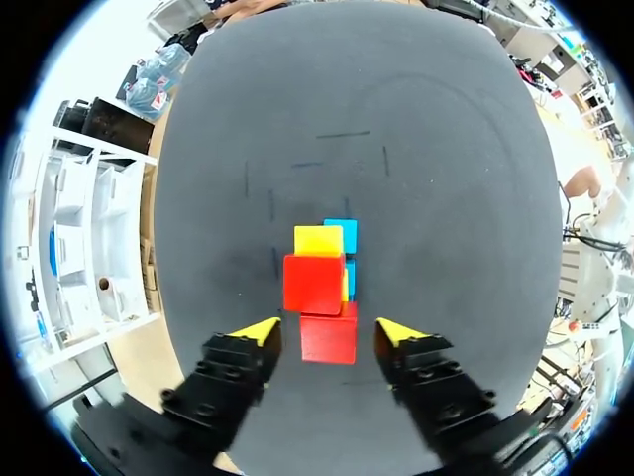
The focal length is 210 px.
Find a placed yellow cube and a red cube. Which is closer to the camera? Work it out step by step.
Placed yellow cube: at (318, 240), depth ≈ 13.3 cm
Red cube: at (313, 278), depth ≈ 10.3 cm
Depths: 10.3 < 13.3
Closer to the camera: red cube
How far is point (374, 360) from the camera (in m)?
0.220
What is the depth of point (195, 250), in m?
0.240
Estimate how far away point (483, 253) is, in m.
0.201
